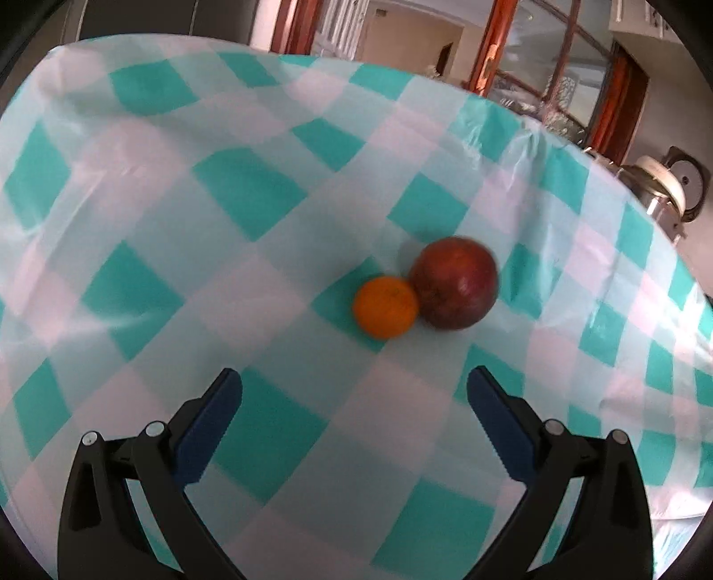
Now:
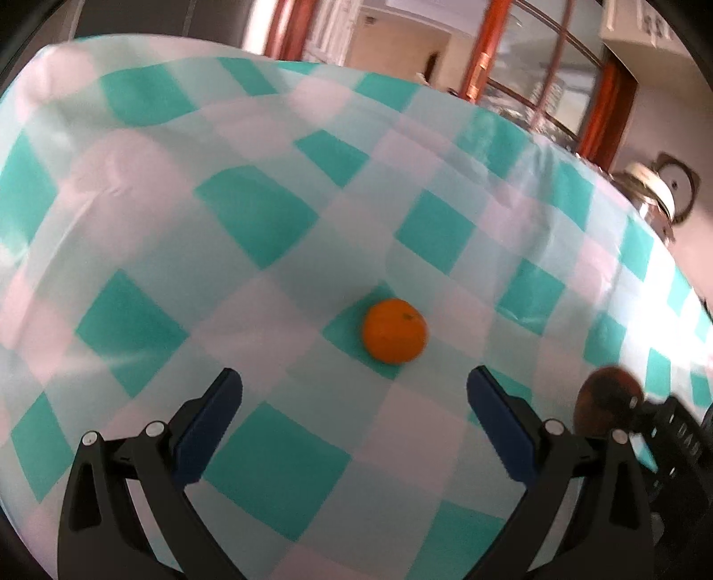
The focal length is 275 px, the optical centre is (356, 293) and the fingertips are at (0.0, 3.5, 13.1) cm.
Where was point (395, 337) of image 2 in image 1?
[384, 314]
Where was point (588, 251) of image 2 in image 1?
[584, 236]
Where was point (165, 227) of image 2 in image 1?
[167, 203]
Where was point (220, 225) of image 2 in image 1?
[217, 203]
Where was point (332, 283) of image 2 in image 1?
[322, 257]
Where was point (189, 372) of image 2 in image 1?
[183, 335]
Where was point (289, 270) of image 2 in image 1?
[281, 244]
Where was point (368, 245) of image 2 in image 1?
[360, 223]
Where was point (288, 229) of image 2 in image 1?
[281, 207]
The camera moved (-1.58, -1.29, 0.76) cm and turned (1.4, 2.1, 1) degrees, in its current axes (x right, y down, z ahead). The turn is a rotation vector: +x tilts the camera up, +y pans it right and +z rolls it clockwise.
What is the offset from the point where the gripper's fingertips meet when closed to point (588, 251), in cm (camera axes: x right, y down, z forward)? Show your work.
In image 1: (584, 236)
Lens distortion: too large to triangulate
Estimated depth ≈ 19.9 cm
Right of the camera ≈ 23.3 cm
Down from the camera ≈ -4.2 cm
Offset = (right, down, depth) - fingertips = (23.3, -4.2, 19.9) - (0.0, 3.5, 13.1) = (23.3, -7.7, 6.8) cm
Between the fingers? no
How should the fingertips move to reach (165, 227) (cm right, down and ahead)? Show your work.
In image 1: (167, 203)
Lens distortion: too large to triangulate
Estimated depth ≈ 11.5 cm
Right of the camera ≈ -9.9 cm
Down from the camera ≈ -3.5 cm
Offset = (right, down, depth) - fingertips = (-9.9, -3.5, 11.5) - (0.0, 3.5, 13.1) = (-9.9, -7.0, -1.6) cm
Between the fingers? no
